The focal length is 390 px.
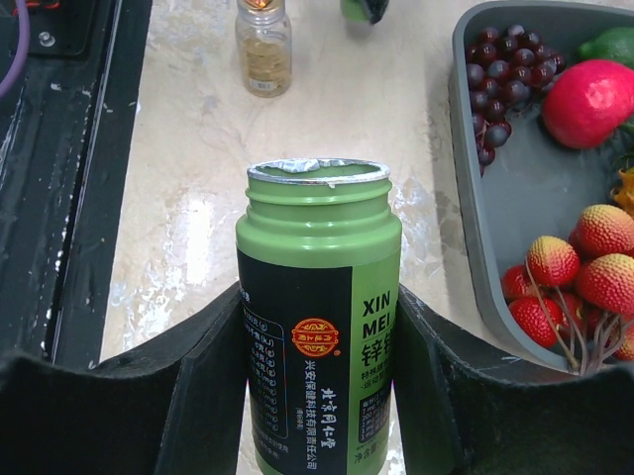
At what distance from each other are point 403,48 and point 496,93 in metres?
0.123

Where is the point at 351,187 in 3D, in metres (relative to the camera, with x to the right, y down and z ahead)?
(0.006, -0.013, 0.094)

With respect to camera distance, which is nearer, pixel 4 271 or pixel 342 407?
pixel 342 407

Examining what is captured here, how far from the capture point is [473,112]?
0.362 m

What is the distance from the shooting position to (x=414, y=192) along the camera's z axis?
1.217ft

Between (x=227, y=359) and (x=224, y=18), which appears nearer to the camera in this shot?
(x=227, y=359)

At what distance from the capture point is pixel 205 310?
0.360 feet

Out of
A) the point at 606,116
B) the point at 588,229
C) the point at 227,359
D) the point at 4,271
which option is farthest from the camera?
the point at 606,116

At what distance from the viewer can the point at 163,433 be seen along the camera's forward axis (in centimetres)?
6.4

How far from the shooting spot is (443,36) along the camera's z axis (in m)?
0.441

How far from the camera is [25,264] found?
0.314 meters

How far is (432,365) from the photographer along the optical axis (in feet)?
0.286

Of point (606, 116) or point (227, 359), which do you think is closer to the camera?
point (227, 359)

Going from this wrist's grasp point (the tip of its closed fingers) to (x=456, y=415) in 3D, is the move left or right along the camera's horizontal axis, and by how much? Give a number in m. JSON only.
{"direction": "right", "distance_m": 0.026}

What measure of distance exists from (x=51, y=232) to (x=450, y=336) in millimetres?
351

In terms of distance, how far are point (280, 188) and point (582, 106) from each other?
364 millimetres

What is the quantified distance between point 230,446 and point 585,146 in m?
0.408

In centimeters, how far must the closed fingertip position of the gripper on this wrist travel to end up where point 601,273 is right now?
21.4

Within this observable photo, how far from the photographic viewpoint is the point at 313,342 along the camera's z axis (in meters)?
0.104

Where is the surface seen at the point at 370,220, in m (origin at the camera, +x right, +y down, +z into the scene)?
(0.012, -0.006, 0.099)

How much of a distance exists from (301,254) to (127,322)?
271 mm

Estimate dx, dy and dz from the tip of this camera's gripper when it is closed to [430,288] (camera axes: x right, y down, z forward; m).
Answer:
(0.094, 0.022, 0.192)

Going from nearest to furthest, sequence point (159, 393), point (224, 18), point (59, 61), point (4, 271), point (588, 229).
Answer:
point (159, 393)
point (588, 229)
point (4, 271)
point (59, 61)
point (224, 18)

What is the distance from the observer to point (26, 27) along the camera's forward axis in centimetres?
38.2

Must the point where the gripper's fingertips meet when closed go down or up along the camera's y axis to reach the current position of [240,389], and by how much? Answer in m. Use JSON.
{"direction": "down", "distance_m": 0.027}

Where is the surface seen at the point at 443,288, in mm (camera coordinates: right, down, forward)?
(104, 40, 342)

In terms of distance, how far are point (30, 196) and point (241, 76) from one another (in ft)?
0.732
